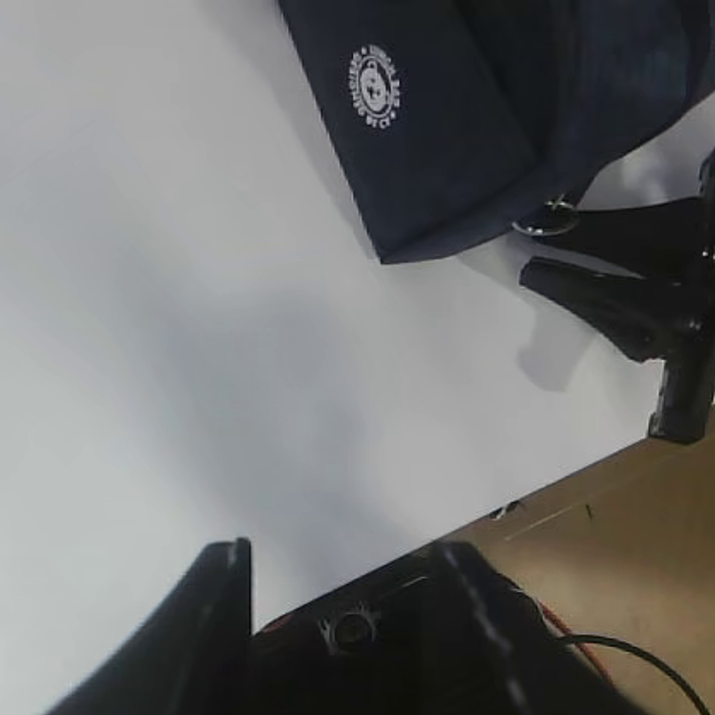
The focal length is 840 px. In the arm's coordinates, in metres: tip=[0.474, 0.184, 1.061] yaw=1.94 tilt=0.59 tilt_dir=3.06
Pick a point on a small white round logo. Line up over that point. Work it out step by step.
Small white round logo: at (372, 75)
Where the gripper would land: (160, 540)
Gap right in the image ≈ 0.078 m
Gap up in the image ≈ 0.208 m
Image right, in the arm's axes = (cos(yaw), sin(yaw)) = (cos(1.94), sin(1.94)) = (-0.361, 0.933)
Image up, in the arm's axes = (-sin(yaw), cos(yaw)) = (-0.933, -0.361)
Move = gap right × image right + gap up × image up = 0.078 × (-0.361, 0.933) + 0.208 × (-0.933, -0.361) = (-0.222, -0.002) m
New position = tip + move = (0.474, 0.184) + (-0.222, -0.002) = (0.252, 0.182) m
Length of the move = √((-0.222)² + (-0.002)²) = 0.222 m
Lined up before the move (within 0.02 m)? 0.222 ≥ 0.02, so no
